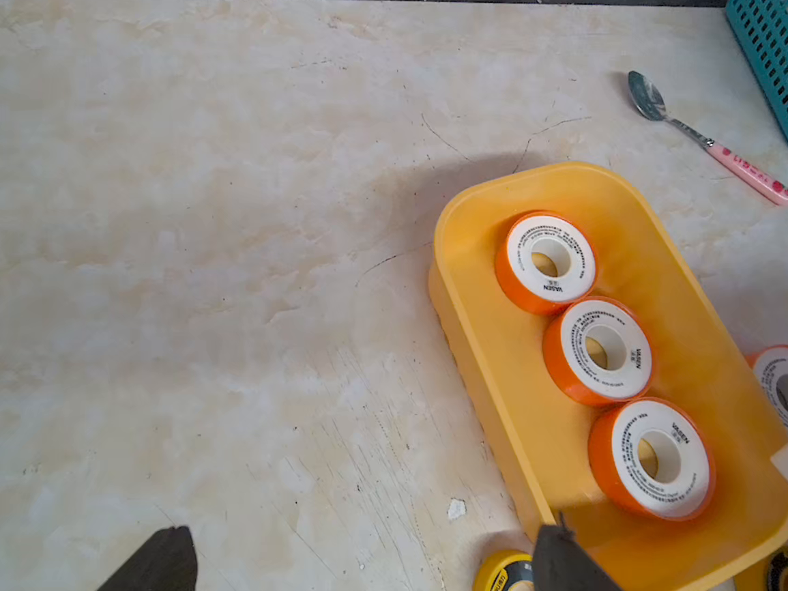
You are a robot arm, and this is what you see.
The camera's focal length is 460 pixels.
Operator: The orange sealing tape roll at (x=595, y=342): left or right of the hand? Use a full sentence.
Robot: Compared with the jaws, the orange sealing tape roll at (x=595, y=342) is off to the right.
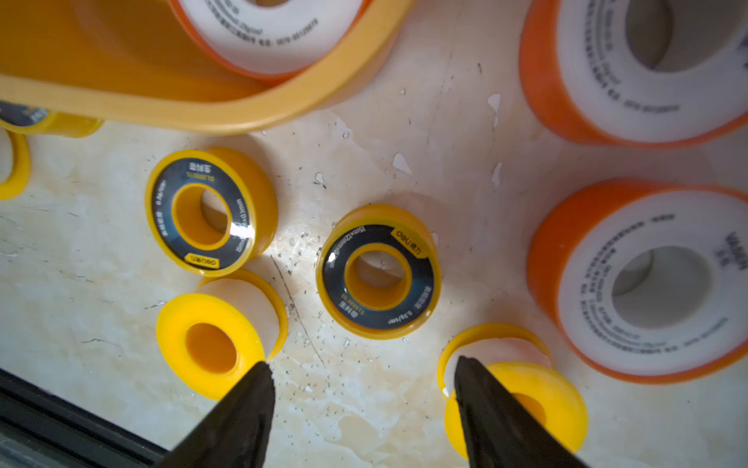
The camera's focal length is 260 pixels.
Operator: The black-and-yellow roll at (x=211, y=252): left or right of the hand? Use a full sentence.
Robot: Compared with the jaws, the black-and-yellow roll at (x=211, y=252) is off to the left.
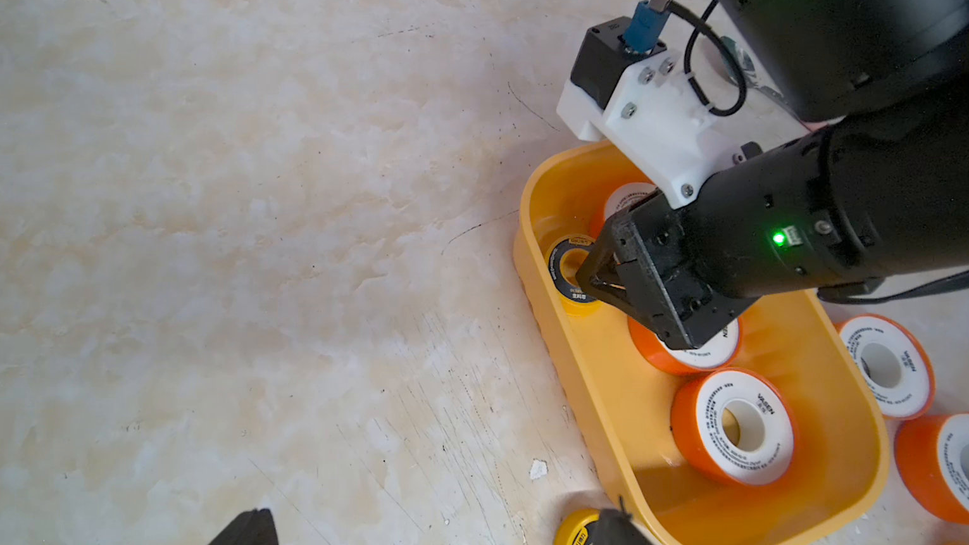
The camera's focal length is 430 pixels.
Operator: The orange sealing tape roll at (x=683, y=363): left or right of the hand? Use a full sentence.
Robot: Compared with the jaws, the orange sealing tape roll at (x=683, y=363) is off to the right.
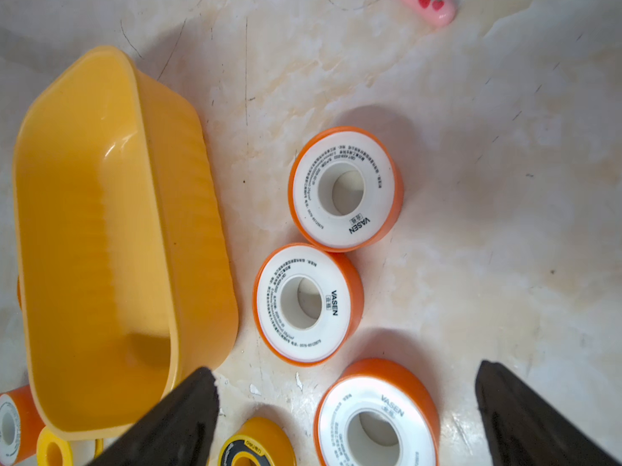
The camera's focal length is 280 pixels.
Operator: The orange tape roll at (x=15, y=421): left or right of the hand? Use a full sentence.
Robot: Compared with the jaws, the orange tape roll at (x=15, y=421) is off to the left.
